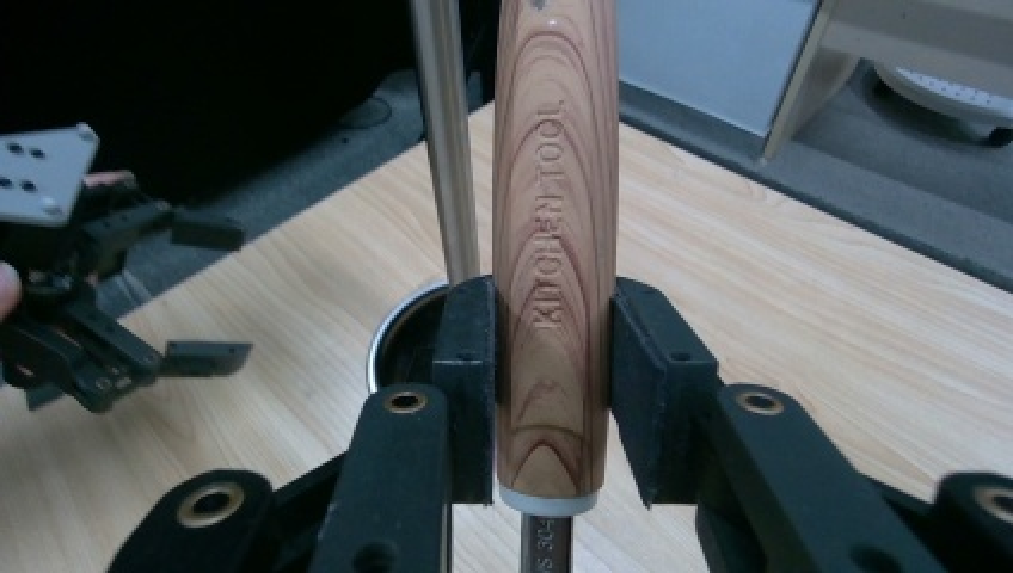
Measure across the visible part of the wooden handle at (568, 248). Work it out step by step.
Physical span ≈ 2.3 cm
Endpoints: (492, 247), (614, 250)
Apparent span = √((614 - 492)² + (250 - 247)²) = 122 px
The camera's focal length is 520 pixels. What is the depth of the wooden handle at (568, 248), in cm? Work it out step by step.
Depth = focal length · physical span / apparent span = 520 · 2.3 / 122 = 9.8 cm
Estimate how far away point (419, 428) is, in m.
0.065
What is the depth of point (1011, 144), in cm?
141.1
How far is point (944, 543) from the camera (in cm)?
5.8
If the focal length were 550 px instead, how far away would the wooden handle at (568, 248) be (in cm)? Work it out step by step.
Depth = focal length · physical span / apparent span = 550 · 2.3 / 122 = 10.4 cm
